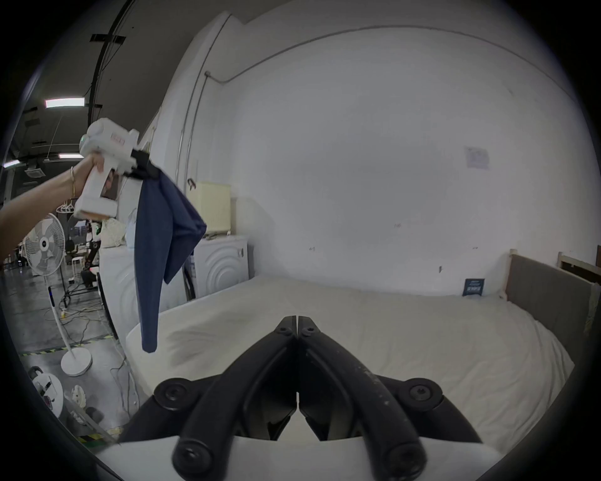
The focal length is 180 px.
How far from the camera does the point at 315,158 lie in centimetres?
134.2

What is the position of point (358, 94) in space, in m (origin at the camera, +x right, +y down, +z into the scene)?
(0.477, -1.222, 1.094)

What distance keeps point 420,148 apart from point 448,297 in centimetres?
104.3

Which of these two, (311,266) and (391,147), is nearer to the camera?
(391,147)

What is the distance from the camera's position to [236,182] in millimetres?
1791

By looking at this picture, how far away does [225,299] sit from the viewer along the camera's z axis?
3.185ft

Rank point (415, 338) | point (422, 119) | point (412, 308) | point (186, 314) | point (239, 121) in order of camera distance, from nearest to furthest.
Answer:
point (415, 338)
point (186, 314)
point (412, 308)
point (422, 119)
point (239, 121)

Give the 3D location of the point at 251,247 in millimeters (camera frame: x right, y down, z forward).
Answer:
(-493, 61, 1745)

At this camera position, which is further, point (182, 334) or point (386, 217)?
point (386, 217)

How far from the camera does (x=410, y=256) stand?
3.530 ft

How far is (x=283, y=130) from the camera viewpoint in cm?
145.8

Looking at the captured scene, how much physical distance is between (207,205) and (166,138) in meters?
1.148

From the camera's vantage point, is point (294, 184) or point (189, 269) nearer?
point (189, 269)

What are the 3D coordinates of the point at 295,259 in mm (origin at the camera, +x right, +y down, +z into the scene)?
(-44, 153, 1506)

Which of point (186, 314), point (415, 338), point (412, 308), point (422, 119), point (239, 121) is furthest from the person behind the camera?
point (239, 121)

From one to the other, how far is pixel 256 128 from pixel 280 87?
21.54 inches

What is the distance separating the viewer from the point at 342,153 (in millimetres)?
1237

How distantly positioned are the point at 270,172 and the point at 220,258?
0.886 m

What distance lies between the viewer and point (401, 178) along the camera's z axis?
41.69 inches

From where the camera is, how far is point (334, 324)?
74.5cm

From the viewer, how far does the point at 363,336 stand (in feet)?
2.078

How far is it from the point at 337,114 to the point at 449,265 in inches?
56.43

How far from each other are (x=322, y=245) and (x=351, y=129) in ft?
3.130
